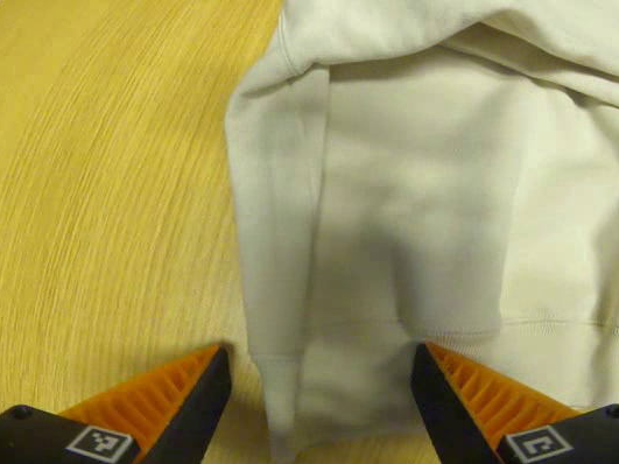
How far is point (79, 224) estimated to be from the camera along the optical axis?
0.482 feet

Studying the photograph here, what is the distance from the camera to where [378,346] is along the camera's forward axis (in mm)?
136

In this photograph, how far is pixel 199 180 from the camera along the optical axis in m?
0.149

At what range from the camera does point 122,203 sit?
148 mm

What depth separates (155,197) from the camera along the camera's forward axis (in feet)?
0.486

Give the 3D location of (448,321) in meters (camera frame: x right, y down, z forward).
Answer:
(0.052, 0.039, 0.132)

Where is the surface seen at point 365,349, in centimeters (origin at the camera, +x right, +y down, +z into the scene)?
(2.1, 5.1, 13.6)

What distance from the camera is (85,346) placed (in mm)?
141

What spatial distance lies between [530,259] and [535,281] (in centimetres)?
1.1

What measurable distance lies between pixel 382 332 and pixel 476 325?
3.7 cm

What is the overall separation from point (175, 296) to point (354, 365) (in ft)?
0.255

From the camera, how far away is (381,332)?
13.7cm

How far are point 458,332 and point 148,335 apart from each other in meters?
0.125

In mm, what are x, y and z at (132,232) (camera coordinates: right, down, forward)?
(-76, 1, 147)

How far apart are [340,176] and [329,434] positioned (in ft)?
0.399

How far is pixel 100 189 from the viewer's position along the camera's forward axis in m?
0.148

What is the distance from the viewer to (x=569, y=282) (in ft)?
0.441

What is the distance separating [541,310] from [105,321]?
18.7 cm
